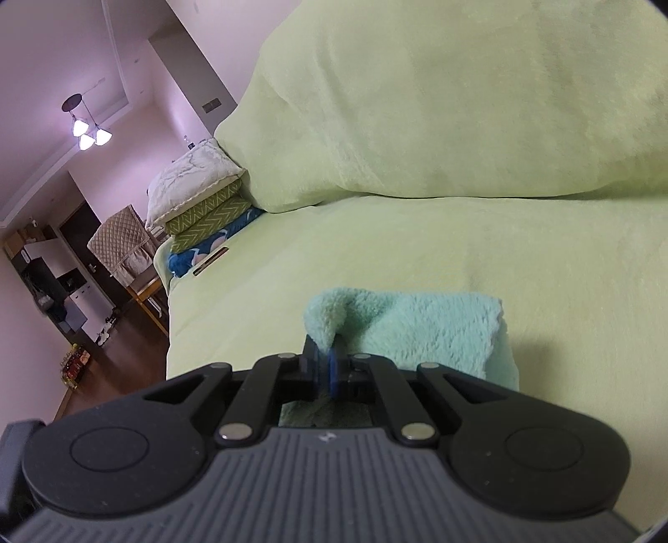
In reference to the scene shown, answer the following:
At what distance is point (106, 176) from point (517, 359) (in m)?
4.610

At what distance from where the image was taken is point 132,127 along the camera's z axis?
3242 mm

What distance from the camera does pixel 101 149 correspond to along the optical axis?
10.346ft

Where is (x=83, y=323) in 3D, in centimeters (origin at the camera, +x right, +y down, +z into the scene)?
(-380.2, 89.7, 365.9)

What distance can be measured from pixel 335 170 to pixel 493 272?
0.520 m

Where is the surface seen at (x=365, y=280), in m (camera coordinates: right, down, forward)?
(0.046, 0.018, 0.406)

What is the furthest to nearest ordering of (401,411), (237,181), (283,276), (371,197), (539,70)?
(237,181) → (371,197) → (283,276) → (539,70) → (401,411)

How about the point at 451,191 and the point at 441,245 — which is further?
the point at 451,191

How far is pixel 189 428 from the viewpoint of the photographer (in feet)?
0.173

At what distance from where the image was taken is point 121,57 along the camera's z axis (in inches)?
78.39

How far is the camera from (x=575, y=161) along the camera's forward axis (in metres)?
0.245

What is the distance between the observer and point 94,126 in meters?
2.473

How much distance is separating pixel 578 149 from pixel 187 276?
4.135 ft

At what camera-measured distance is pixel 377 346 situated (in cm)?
12.9

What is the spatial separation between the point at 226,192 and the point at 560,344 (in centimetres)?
124.5

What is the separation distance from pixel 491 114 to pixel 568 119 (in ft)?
0.329

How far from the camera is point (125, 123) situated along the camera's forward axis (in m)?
3.186

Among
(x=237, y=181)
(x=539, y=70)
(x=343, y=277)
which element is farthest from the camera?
(x=237, y=181)

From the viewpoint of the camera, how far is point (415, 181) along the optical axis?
1.659 ft

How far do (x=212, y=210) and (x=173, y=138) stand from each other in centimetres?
304.8

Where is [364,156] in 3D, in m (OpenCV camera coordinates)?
(0.066, -0.211, 0.579)

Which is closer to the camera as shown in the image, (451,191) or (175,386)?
(175,386)

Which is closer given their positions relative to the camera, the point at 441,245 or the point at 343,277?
the point at 441,245
